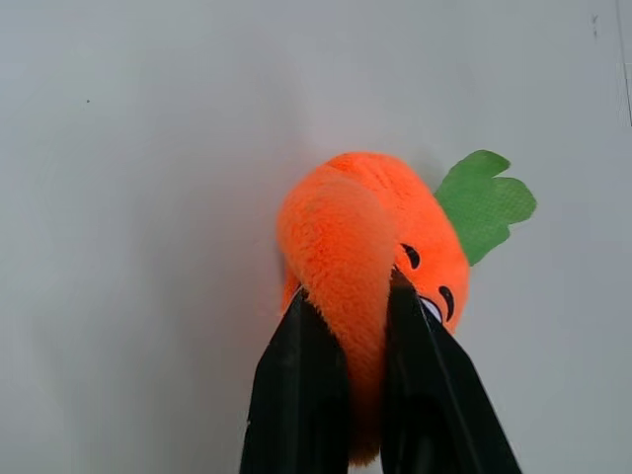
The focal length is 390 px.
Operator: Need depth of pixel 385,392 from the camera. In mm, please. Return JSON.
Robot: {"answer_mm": 64}
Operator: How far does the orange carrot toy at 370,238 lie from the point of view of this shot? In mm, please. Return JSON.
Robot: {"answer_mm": 76}
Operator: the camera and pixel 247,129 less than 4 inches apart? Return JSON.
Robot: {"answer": false}
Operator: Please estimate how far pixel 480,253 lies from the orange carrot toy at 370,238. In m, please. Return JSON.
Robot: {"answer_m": 0.080}
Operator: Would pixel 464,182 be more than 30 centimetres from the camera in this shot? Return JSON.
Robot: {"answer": false}
